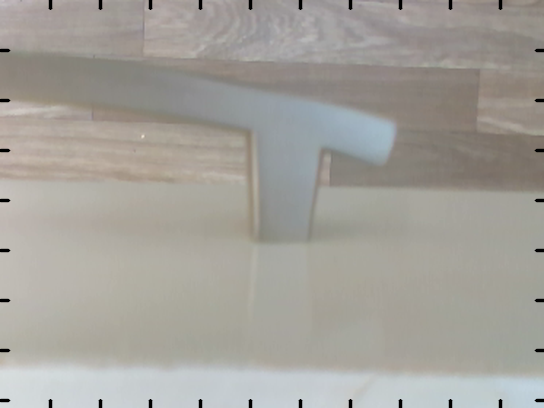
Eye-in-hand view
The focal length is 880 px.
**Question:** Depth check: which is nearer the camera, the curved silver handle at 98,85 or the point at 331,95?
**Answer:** Of the curved silver handle at 98,85 and the point at 331,95, nearest the camera position is the curved silver handle at 98,85.

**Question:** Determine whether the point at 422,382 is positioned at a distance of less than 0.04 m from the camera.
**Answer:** nope

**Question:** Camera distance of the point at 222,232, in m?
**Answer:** From the lens, the point at 222,232 is about 0.141 m away.

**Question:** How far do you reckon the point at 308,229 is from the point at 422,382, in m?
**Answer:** Measured in 3D, the distance from the point at 308,229 to the point at 422,382 is 0.055 m.

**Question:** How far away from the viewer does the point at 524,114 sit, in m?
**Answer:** The point at 524,114 sits 0.943 m from the camera.

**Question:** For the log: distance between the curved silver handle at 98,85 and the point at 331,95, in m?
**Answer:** The distance of the curved silver handle at 98,85 from the point at 331,95 is about 0.796 m.

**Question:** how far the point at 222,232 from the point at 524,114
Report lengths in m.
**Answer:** Measured in 3D, the distance from the point at 222,232 to the point at 524,114 is 0.852 m.

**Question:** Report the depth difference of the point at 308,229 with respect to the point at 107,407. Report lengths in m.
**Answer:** The extra depth of the point at 308,229 over the point at 107,407 is 0.056 m.

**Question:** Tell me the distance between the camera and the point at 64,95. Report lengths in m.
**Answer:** The range from the camera to the point at 64,95 is 0.134 m.

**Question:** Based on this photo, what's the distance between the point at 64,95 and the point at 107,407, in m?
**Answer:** As the crow flies, the point at 64,95 to the point at 107,407 is 0.064 m.

